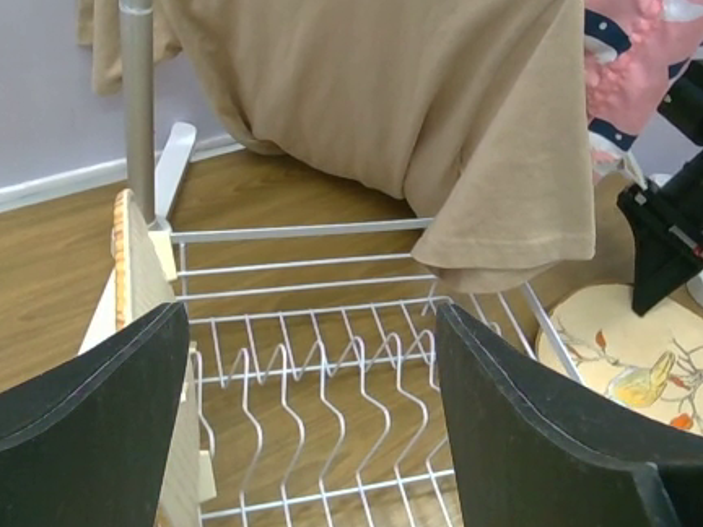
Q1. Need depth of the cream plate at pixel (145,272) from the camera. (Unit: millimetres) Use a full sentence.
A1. Relative to the camera, the cream plate at pixel (145,272) sits at a depth of 360 mm.

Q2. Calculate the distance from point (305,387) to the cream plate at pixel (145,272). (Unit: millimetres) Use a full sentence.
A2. The cream plate at pixel (145,272) lies at a distance from point (305,387) of about 232 mm.

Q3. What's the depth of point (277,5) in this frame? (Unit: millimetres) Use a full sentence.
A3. The scene depth at point (277,5) is 522 mm.

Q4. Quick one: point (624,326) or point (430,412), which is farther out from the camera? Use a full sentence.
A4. Between point (430,412) and point (624,326), the one lying at greater depth is point (624,326).

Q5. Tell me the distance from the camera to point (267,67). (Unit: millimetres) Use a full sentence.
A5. The distance from the camera to point (267,67) is 590 mm.

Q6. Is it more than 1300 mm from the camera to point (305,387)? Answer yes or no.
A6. No

